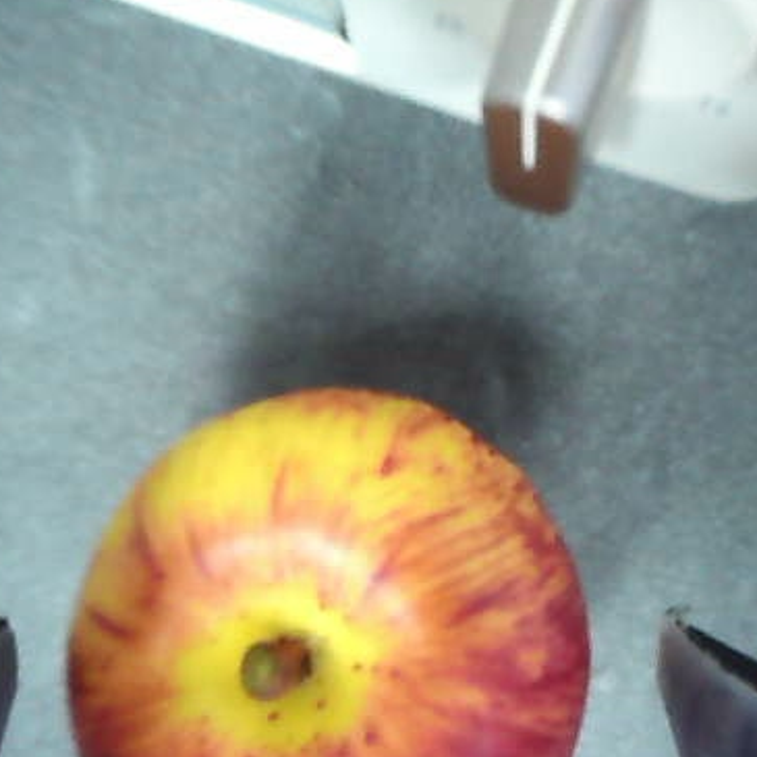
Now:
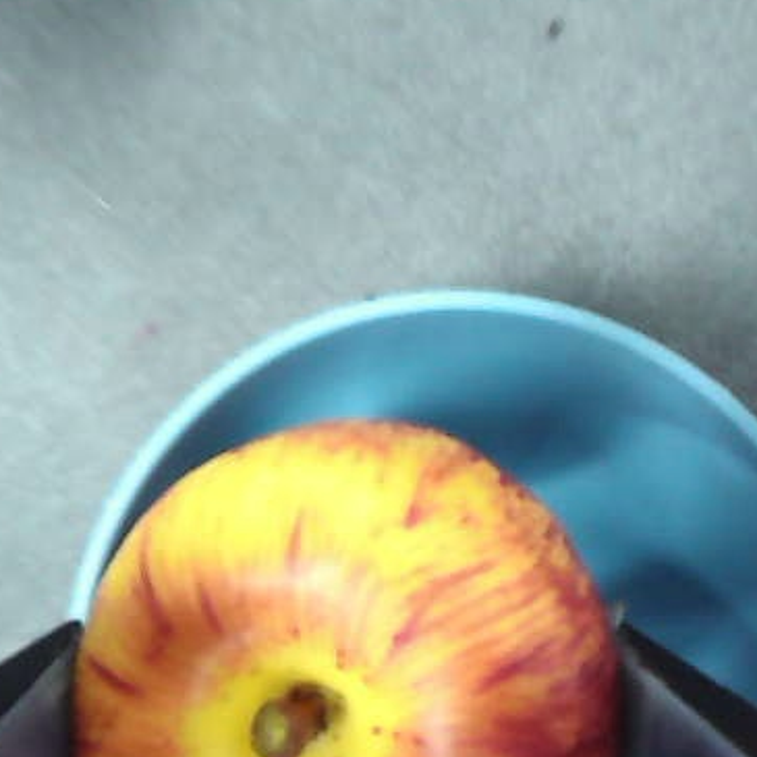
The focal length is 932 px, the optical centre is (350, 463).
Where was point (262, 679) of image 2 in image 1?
moved
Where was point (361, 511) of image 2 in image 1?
moved
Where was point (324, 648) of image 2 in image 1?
moved
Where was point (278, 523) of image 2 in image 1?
moved
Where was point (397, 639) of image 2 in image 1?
moved
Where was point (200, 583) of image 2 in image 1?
moved
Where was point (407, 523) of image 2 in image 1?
moved
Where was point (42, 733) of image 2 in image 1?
on the gripper
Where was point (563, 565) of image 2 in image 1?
moved
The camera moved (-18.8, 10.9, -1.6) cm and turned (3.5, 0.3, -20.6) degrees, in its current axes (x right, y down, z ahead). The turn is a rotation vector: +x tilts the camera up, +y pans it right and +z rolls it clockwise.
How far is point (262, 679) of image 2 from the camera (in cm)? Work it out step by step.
Same point in image 1: it moved, so can't triangulate
Depth by eye ≈ 10.3 cm
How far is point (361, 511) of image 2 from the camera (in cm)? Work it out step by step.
Same point in image 1: it moved, so can't triangulate
Depth by eye ≈ 10.4 cm
